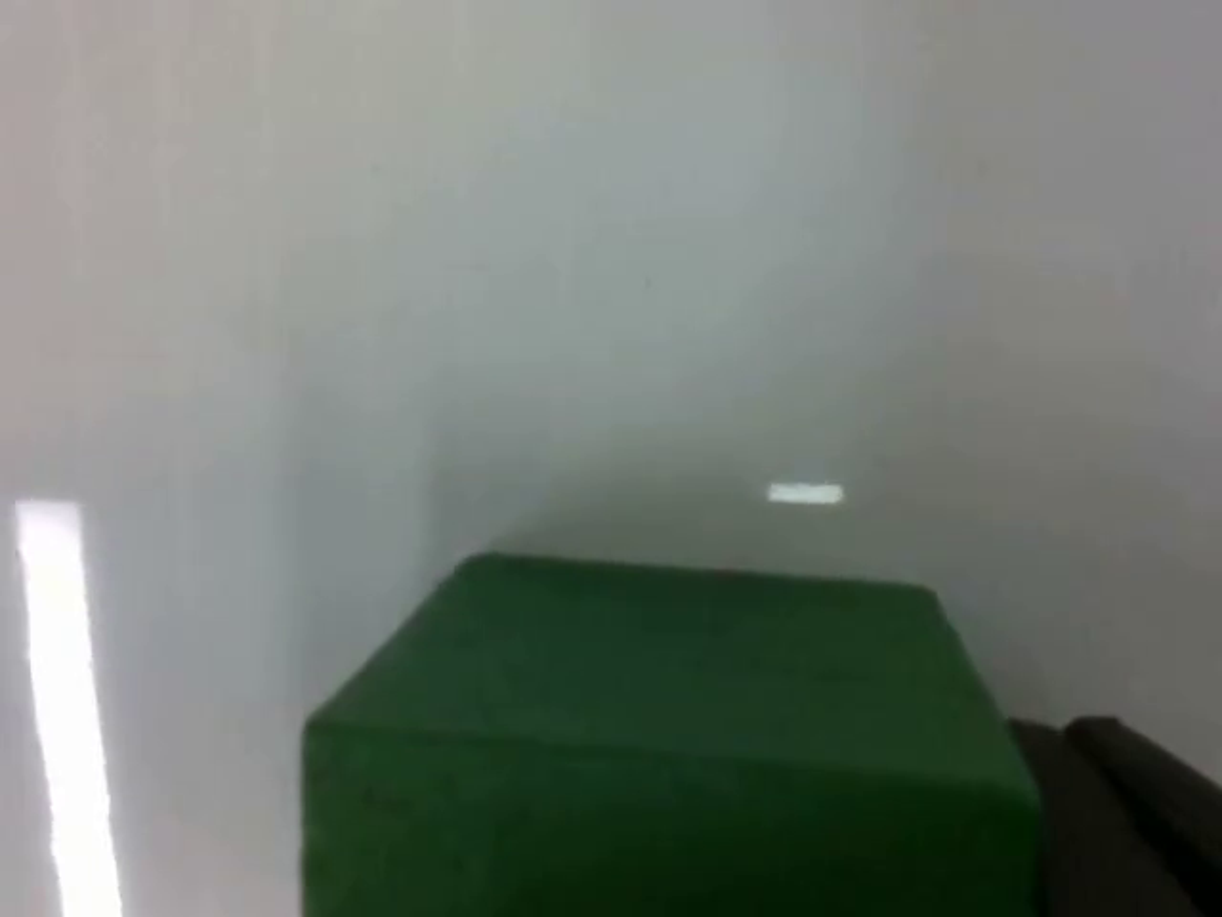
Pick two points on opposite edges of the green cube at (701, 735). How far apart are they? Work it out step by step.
Physical span ~ 5.4 cm
Edges: (304, 735), (1009, 735)
Span in the image = 1009 - 304 = 705 px
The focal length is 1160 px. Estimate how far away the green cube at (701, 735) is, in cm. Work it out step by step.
Distance = focal length * physical span / span in the image = 1160 * 5.4 / 705 = 8.9 cm
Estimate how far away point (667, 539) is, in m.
0.128
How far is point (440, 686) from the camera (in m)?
0.095
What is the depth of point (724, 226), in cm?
12.2
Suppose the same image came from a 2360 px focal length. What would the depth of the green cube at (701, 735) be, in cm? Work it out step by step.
Distance = focal length * physical span / span in the image = 2360 * 5.4 / 705 = 18.1 cm
